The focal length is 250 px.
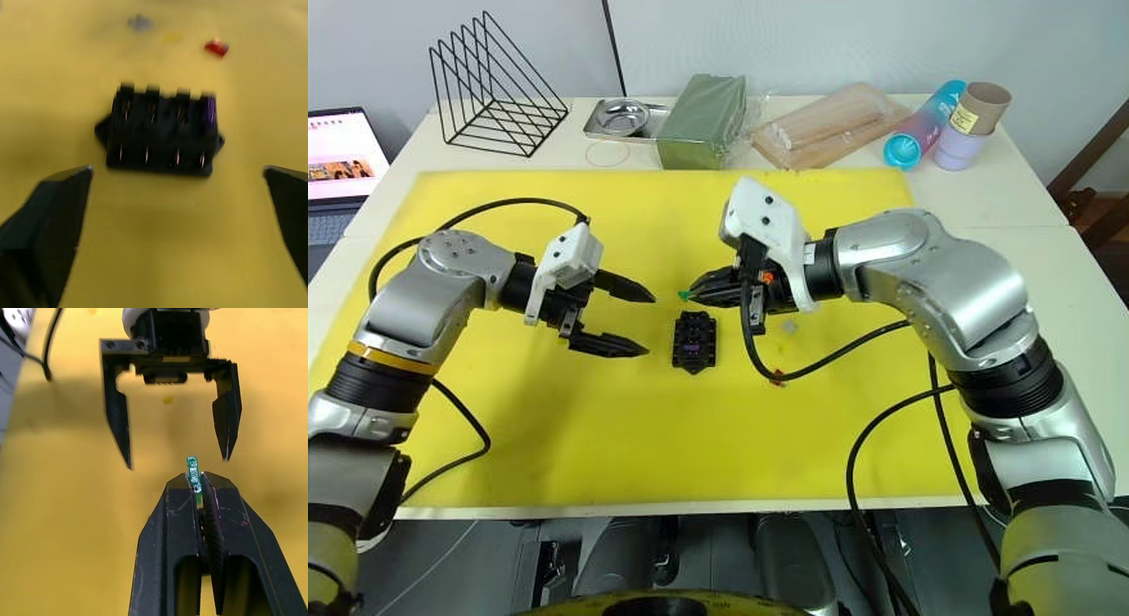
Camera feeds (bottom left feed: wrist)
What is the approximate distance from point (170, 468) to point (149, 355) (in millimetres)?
100

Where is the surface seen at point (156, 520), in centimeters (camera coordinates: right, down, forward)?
(0.1, 1.6, 7.1)

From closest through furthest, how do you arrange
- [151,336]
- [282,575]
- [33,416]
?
[282,575] → [151,336] → [33,416]

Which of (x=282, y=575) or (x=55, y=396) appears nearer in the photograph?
(x=282, y=575)

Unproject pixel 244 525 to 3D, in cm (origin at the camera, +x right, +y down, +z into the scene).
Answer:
(2.4, 1.6, 6.4)

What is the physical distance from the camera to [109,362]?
0.561 feet

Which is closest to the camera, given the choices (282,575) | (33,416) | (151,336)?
(282,575)

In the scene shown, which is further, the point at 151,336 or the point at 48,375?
the point at 48,375

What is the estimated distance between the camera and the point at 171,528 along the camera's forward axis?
64 mm

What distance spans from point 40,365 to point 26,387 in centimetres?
3.9

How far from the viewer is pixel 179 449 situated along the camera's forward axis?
242 millimetres

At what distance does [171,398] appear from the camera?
269mm

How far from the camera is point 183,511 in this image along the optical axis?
0.069 m

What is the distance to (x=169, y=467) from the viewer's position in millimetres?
233

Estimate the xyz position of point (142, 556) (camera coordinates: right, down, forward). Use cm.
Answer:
(-0.3, 2.3, 6.2)

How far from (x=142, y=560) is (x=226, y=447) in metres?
0.140

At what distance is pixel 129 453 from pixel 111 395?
0.040m

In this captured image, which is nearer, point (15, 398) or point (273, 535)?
point (273, 535)

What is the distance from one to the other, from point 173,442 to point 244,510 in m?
0.181

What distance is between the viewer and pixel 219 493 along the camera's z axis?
0.074m

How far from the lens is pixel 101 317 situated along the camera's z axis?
39.0 cm

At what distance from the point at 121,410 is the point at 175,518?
11.8cm

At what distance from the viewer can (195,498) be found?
74 mm
